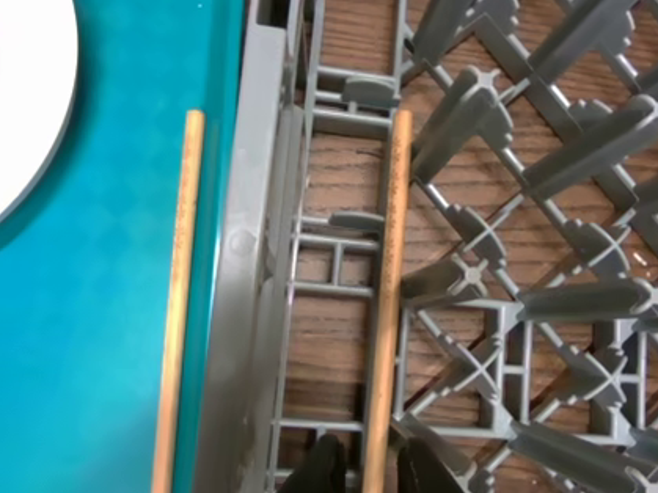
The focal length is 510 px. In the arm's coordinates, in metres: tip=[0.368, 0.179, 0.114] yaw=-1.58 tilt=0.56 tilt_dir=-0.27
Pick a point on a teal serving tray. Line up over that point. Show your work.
Teal serving tray: at (19, 332)
Going straight down, the gripper lands at: (324, 391)
Offset right in the image ≈ -0.119 m
Offset up in the image ≈ 0.023 m
Image right, in the arm's axes = (cos(yaw), sin(yaw)) = (cos(-1.58), sin(-1.58)) = (-0.009, -1.000)
Image up, in the arm's axes = (-sin(yaw), cos(yaw)) = (1.000, -0.009)
Move = offset right · image right + offset up · image up = -0.119 · (-0.009, -1.000) + 0.023 · (1.000, -0.009) = (0.024, 0.119) m
Target = tip + move = (0.368, 0.179) + (0.024, 0.119) = (0.392, 0.298) m
Distance to move = √(0.024² + 0.119²) = 0.121 m
Lined up before the move (within 0.02 m)? 0.121 ≥ 0.02, so no
